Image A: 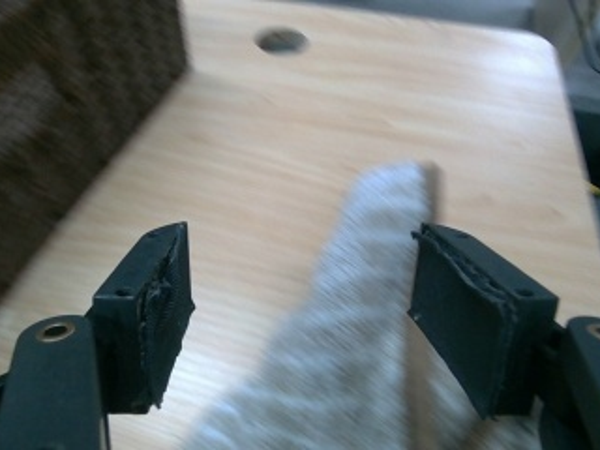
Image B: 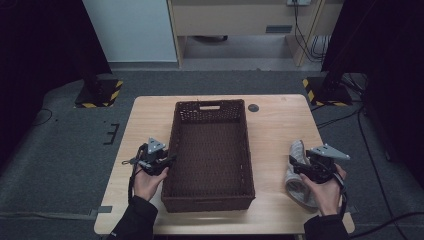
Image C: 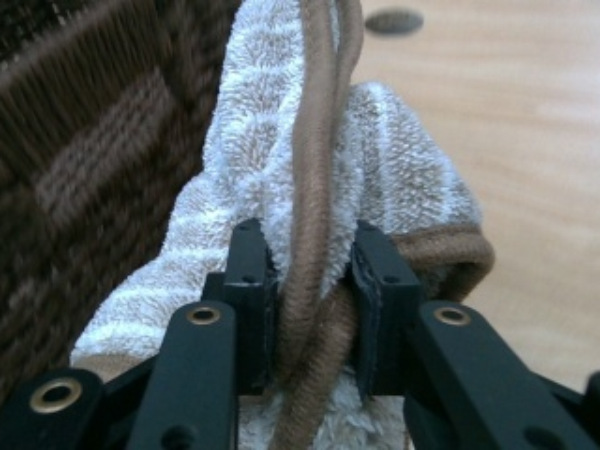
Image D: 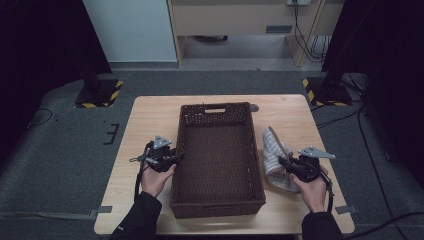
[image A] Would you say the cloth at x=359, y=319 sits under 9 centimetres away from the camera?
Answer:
no
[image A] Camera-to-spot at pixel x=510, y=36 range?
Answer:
about 41.2 centimetres
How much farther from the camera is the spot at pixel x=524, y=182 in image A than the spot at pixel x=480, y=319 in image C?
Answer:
22.0 centimetres
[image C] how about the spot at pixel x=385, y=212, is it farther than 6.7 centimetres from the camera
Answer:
yes
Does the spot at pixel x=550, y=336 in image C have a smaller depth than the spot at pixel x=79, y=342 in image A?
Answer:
no
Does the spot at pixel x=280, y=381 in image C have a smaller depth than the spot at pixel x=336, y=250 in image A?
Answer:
yes
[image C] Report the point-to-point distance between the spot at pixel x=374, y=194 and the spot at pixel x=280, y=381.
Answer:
about 5.5 centimetres
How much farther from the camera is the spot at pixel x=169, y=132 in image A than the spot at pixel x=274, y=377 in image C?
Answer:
22.1 centimetres
